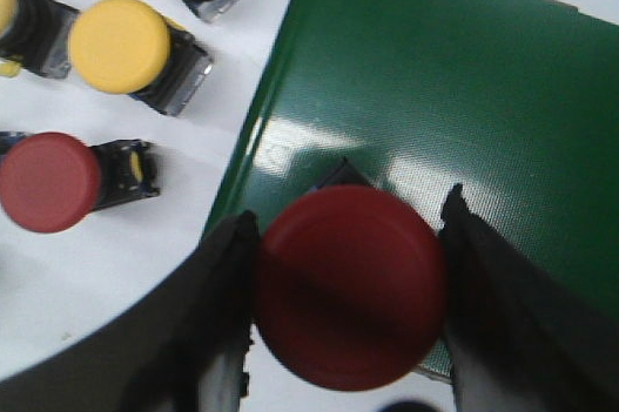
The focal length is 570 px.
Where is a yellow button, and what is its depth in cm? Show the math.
Pixel: (119, 39)
Edge pixels: (85, 10), (154, 79)
Span in pixels = sqrt((154 - 85)**2 + (79 - 10)**2) = 98 px
True span ~ 3.8 cm
Distance from the camera = focal length * true span / span in pixels = 570 * 3.8 / 98 = 22.1 cm
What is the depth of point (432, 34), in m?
0.23
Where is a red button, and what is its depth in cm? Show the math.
Pixel: (351, 274)
Edge pixels: (351, 186), (351, 390)
Span in pixels = 390 - 186 = 204 px
True span ~ 3.8 cm
Distance from the camera = focal length * true span / span in pixels = 570 * 3.8 / 204 = 10.6 cm
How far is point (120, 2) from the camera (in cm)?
22.7
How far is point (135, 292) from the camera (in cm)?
29.0
